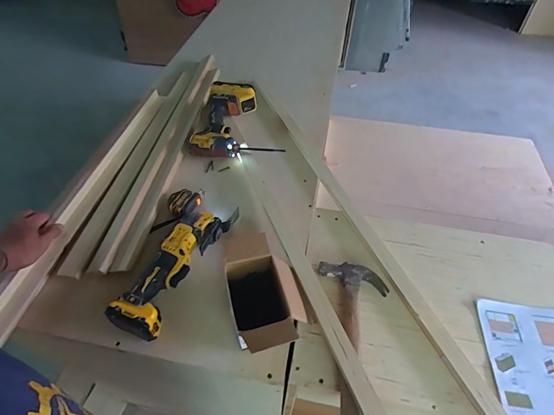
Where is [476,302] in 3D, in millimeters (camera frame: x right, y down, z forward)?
(372, 177, 615)

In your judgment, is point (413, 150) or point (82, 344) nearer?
point (82, 344)

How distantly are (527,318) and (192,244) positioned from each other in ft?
2.09

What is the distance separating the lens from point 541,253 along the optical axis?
0.69m

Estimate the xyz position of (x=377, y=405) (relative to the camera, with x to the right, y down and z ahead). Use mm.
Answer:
(143, 281, 468)

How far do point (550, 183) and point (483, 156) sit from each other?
0.38m

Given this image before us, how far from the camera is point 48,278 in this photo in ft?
2.04

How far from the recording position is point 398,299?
24.14 inches

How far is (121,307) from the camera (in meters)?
0.54

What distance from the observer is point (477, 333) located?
57.8cm

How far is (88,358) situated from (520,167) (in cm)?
230.6

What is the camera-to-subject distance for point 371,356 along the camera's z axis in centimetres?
55.8

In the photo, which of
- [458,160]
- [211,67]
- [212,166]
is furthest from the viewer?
[458,160]

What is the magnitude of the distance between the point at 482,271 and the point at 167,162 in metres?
0.74

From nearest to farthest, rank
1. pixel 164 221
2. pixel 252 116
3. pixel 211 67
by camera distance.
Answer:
pixel 164 221, pixel 252 116, pixel 211 67

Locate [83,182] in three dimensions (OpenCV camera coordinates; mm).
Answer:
(-462, -59, 794)

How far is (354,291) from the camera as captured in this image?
0.61 meters

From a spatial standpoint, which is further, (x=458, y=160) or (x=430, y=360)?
(x=458, y=160)

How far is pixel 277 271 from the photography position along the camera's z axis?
57.8 cm

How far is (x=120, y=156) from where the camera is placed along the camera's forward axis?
2.771 feet

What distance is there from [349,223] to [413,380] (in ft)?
1.07

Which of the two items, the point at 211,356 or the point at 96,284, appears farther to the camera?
the point at 96,284

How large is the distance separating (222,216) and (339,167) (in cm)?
135.8
